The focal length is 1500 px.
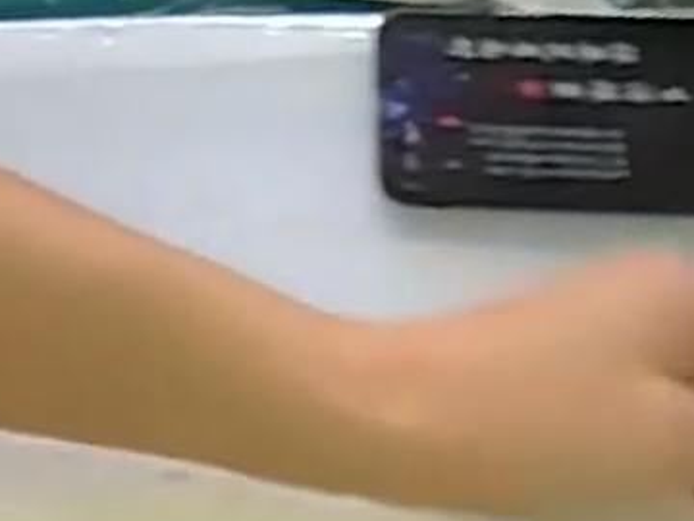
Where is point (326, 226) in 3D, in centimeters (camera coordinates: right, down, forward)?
(-0.7, -1.1, 48.6)

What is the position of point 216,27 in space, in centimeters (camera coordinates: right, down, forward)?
(-4.5, -8.1, 51.8)

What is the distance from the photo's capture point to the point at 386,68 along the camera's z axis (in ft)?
1.66

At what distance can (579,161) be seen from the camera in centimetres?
49.3

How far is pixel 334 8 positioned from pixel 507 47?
6.4cm

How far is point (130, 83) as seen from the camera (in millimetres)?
509

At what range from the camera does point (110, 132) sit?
1.643 ft

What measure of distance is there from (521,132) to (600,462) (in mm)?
168

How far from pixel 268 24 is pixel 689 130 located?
5.77 inches

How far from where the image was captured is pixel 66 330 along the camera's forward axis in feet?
1.16

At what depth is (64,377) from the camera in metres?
0.36

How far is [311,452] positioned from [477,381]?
4.4cm

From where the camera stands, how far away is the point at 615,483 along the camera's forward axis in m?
0.35

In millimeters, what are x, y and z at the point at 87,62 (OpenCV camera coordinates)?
(-89, -68, 512)

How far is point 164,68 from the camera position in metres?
0.51

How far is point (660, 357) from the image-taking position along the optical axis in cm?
35.3
